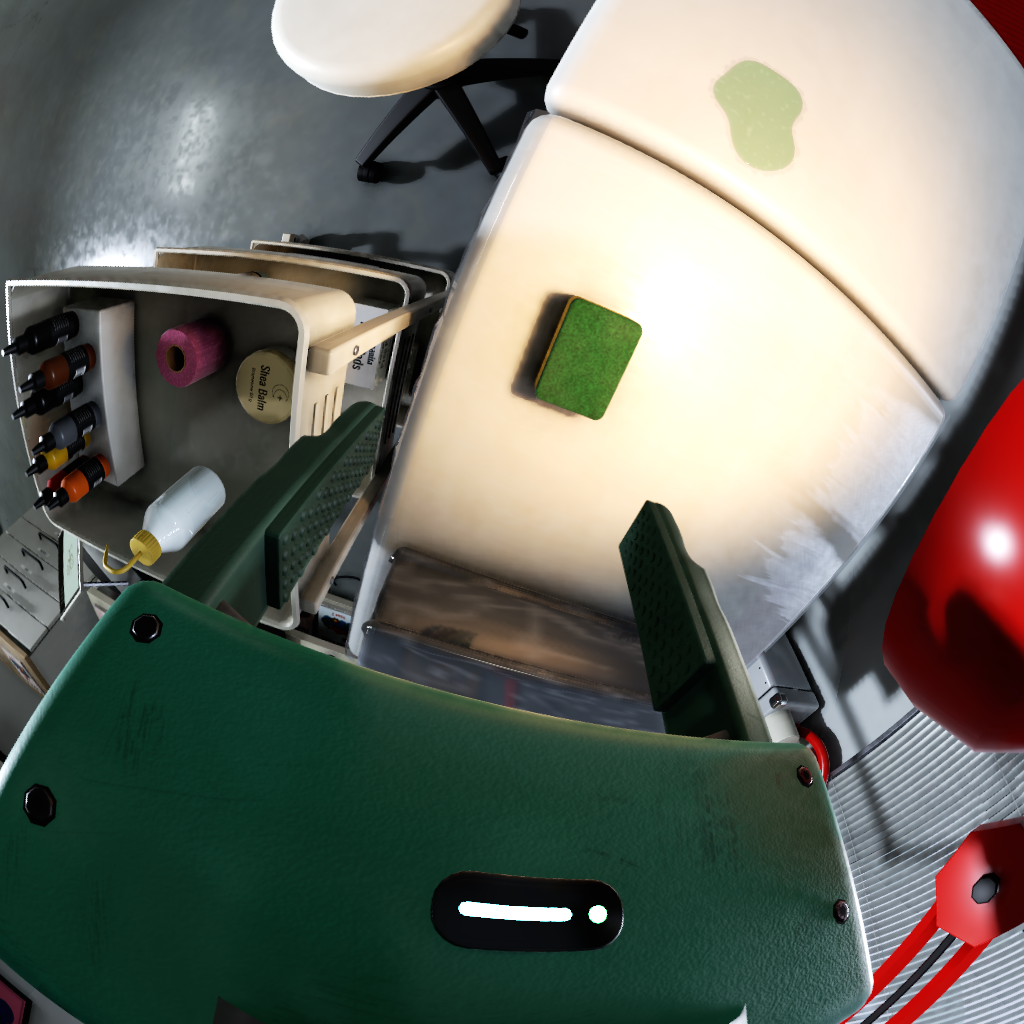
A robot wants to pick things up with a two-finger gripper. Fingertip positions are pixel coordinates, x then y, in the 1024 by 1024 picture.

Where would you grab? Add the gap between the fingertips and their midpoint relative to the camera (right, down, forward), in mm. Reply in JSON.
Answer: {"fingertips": [[539, 337], [629, 373]], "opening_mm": 87, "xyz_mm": [65, -139, 366]}

